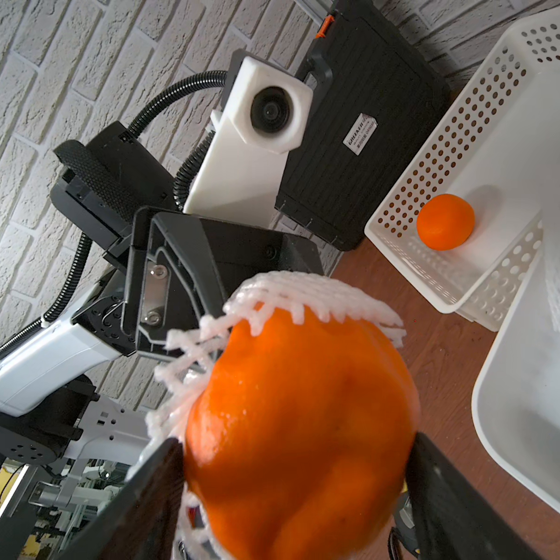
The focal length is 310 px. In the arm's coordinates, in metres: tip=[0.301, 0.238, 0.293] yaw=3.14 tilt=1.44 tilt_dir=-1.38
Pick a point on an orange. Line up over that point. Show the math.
Orange: at (300, 426)
Spot straight below the gripper: (298, 454)
Offset right in the picture ≈ 0.019 m
Offset up in the picture ≈ -0.004 m
Picture right, in the arm's axes = (cos(yaw), sin(yaw)) = (cos(3.14), sin(3.14)) = (-1.000, 0.002)
Picture up, in the arm's axes = (-sin(yaw), cos(yaw)) = (-0.002, -1.000)
Move = offset right * picture right + offset up * picture up = 0.019 * (-1.000, 0.002) + (-0.004) * (-0.002, -1.000) = (-0.019, 0.004) m
Target = tip + move = (0.301, 0.238) + (-0.019, 0.004) = (0.282, 0.242) m
Length of the move = sqrt((-0.019)^2 + 0.004^2) = 0.019 m
Lined up to begin with (within 0.02 m)? 0.019 < 0.02, so yes
